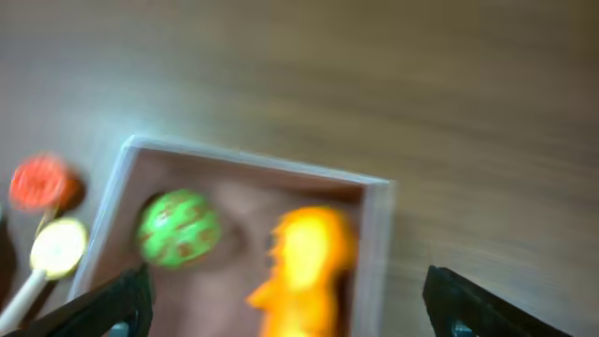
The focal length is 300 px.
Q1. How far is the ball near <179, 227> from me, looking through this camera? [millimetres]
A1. 240

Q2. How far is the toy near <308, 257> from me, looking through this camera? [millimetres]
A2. 229

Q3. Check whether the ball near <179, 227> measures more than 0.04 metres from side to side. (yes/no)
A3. Yes

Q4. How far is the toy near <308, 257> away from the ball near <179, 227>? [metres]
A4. 0.10

